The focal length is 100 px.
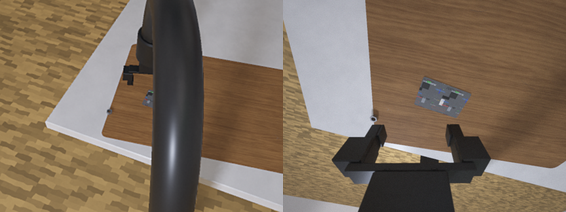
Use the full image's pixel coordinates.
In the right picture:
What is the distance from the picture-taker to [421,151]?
0.256 metres

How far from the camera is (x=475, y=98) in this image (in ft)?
0.592

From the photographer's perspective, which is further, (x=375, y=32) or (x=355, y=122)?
(x=355, y=122)

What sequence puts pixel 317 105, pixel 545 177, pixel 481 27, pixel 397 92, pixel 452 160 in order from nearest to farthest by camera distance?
pixel 481 27, pixel 397 92, pixel 317 105, pixel 452 160, pixel 545 177

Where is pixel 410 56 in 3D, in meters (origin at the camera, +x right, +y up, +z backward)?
(-0.021, 0.072, -0.151)

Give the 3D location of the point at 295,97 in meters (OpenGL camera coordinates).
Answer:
(-1.603, 0.101, -1.293)

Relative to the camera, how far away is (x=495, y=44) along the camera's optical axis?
0.140m

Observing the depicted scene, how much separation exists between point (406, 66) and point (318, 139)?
230.2 cm

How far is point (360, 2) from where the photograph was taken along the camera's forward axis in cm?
12.5

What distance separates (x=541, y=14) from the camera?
0.123 m

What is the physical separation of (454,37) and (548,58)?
0.443ft

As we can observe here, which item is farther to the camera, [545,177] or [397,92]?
[545,177]

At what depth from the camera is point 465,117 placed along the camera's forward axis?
0.200 metres

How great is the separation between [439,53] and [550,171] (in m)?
0.419

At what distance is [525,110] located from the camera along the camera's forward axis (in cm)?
18.8

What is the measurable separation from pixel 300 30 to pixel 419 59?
163 mm

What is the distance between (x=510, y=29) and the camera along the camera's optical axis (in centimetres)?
13.1
